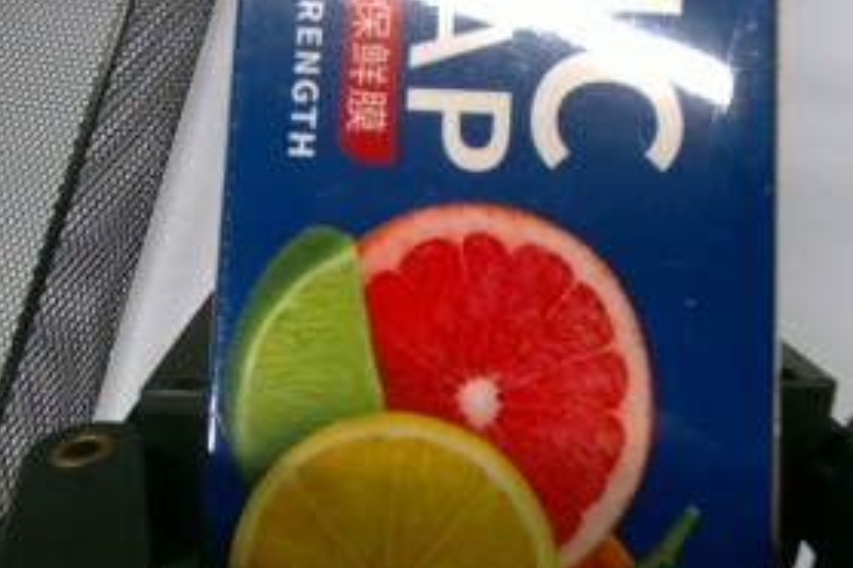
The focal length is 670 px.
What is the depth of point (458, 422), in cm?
6.8
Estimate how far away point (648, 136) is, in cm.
6.9
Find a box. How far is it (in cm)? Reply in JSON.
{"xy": [495, 345], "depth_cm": 6.8}
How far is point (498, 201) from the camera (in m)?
0.07
